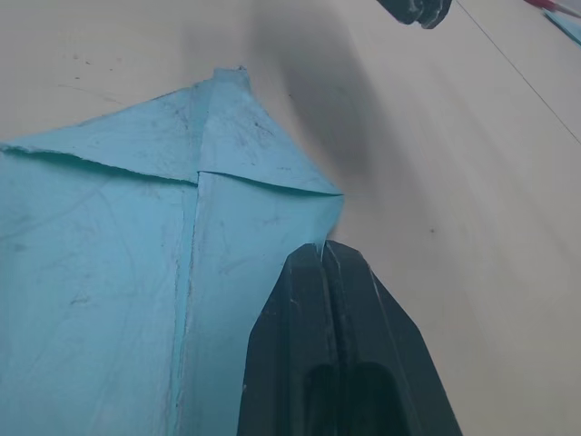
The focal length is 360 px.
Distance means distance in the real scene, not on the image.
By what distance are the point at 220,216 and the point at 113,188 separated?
3.1 cm

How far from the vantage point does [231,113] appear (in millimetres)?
134

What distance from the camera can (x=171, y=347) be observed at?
0.082 meters

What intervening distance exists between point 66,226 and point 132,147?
0.032 metres

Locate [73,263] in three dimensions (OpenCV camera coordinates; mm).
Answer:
(-54, 12, 88)

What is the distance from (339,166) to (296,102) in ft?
0.130

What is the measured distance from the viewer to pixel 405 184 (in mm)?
161

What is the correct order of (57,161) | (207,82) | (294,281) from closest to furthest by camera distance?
(294,281), (57,161), (207,82)

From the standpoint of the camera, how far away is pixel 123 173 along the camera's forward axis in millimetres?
104

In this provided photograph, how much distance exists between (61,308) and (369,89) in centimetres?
17.8

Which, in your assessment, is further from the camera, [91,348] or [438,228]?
[438,228]

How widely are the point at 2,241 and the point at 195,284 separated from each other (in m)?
0.047

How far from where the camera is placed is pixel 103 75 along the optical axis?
13.5 cm

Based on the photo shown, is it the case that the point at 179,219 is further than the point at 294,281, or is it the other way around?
the point at 179,219

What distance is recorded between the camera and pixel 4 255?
83 millimetres

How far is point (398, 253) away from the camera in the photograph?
0.135 metres

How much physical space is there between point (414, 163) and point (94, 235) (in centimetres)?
14.2

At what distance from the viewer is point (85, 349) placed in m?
0.079

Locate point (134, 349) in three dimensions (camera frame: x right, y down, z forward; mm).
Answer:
(-36, 31, 81)

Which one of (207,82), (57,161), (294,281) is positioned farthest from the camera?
(207,82)

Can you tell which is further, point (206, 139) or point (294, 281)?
point (206, 139)

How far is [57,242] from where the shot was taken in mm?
89

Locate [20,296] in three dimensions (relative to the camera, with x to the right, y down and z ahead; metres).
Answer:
(-0.062, 0.018, 0.080)
